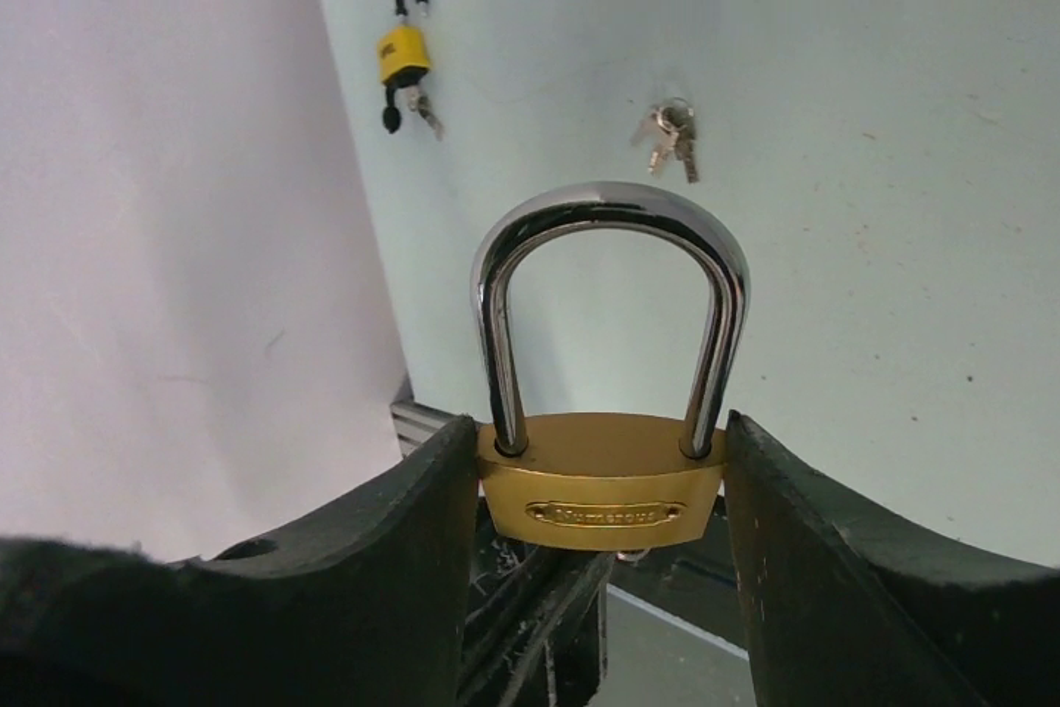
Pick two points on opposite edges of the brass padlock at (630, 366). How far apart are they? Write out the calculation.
True size: about 5.4 cm
Edge pixels: (486, 366), (730, 366)
Apparent size = 730 - 486 = 244 px
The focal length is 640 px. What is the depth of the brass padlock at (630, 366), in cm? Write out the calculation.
Distance = focal length * true size / apparent size = 640 * 5.4 / 244 = 14.2 cm
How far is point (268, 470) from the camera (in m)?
0.719
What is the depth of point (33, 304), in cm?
55.5
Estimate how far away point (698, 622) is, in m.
0.525
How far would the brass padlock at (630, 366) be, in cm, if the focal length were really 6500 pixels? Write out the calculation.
Distance = focal length * true size / apparent size = 6500 * 5.4 / 244 = 143.9 cm
